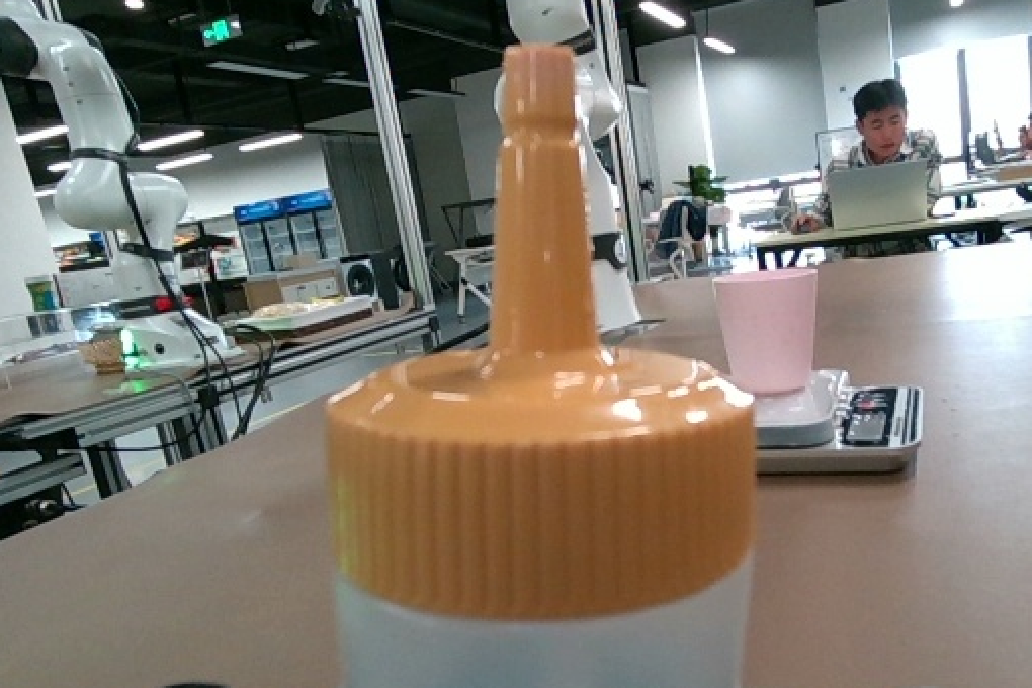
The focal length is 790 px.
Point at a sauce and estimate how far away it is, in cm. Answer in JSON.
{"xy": [541, 547], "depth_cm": 7.2}
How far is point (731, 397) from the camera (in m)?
0.088
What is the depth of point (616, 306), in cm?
116.1
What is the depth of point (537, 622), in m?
0.073
